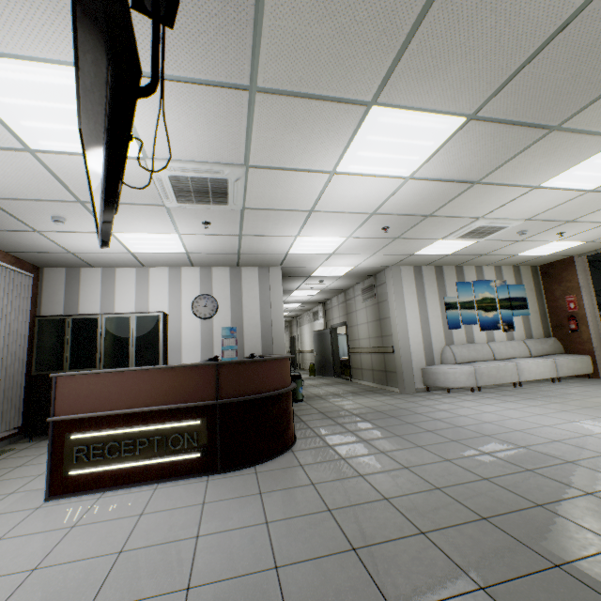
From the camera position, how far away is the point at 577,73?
2.39 m

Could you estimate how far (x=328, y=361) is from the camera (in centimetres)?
1285

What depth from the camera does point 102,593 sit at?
1.69 m

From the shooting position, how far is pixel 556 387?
22.9 feet

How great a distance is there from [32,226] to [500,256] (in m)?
9.73

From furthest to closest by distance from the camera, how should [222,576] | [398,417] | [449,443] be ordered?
[398,417], [449,443], [222,576]

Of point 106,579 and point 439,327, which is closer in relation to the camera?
point 106,579

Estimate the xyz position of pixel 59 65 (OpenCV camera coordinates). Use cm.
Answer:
(-164, -161, 205)

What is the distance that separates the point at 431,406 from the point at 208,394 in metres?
4.52

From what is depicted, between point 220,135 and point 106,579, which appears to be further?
point 220,135

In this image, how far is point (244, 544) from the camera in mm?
2047

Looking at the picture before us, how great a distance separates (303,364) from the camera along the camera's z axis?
709 inches

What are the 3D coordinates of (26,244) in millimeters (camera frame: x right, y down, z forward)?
(-4533, -925, 4977)

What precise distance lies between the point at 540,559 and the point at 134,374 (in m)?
3.58

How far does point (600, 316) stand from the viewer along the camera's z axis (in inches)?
309

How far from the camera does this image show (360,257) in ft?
23.1

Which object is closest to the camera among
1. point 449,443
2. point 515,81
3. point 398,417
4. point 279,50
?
point 279,50

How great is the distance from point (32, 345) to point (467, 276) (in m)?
10.5

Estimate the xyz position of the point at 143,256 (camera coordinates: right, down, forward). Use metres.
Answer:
(-3.12, -0.87, 5.96)

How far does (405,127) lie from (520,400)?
18.8ft

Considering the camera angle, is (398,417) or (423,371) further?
(423,371)

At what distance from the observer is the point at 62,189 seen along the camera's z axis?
3.48 meters

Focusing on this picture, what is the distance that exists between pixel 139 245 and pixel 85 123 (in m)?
3.98
